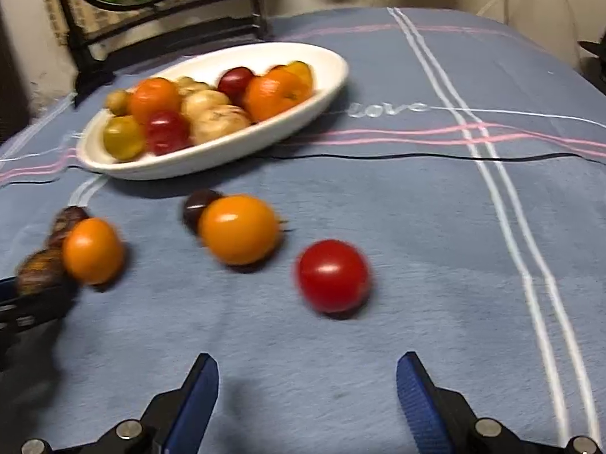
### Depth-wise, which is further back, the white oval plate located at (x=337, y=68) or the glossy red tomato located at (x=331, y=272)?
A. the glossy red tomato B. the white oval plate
B

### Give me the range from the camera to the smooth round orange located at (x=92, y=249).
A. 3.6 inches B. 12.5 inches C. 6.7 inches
C

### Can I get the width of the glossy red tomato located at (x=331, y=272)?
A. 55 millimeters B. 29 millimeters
B

